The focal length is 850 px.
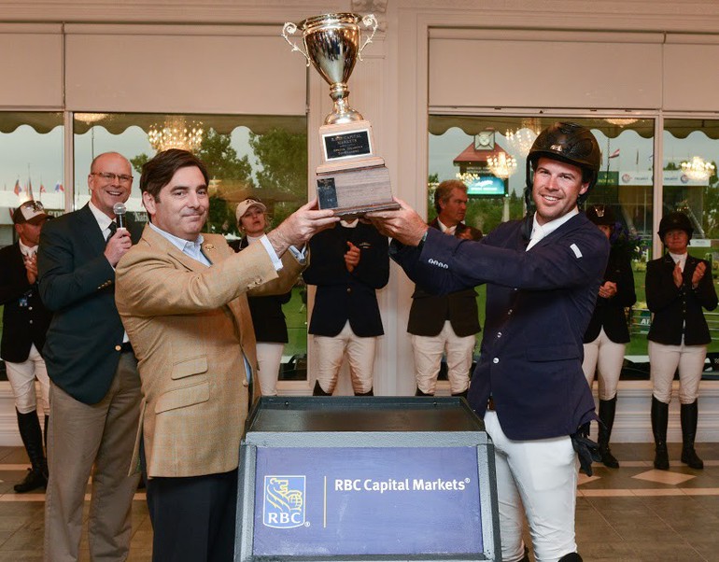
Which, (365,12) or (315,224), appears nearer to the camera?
(315,224)

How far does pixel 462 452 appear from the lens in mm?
1939

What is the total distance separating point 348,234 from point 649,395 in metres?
2.83

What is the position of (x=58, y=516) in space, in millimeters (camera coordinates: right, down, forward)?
(-1263, 989, 3545)

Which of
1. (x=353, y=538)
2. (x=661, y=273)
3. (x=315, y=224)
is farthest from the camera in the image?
(x=661, y=273)

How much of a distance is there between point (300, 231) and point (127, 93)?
463cm

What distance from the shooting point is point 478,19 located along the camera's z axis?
646cm

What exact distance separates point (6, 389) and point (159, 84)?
2.61 meters

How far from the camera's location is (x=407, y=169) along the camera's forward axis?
6418 millimetres

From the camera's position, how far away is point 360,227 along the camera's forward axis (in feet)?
19.2

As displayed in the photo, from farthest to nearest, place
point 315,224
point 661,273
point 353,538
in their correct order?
point 661,273, point 315,224, point 353,538

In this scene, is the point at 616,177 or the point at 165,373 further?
the point at 616,177

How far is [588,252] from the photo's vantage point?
8.51 ft

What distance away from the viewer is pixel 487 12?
21.2 ft

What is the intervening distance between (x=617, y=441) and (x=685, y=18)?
3348mm

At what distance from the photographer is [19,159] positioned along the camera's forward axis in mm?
6555

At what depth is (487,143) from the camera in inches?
266

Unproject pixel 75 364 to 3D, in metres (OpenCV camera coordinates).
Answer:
(-1.18, 0.35, 3.51)

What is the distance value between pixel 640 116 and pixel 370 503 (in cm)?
564

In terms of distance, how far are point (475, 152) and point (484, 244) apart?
406 cm

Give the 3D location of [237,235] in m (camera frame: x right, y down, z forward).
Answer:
(-0.96, -0.36, 6.64)

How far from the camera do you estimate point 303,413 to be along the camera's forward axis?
2.19 meters
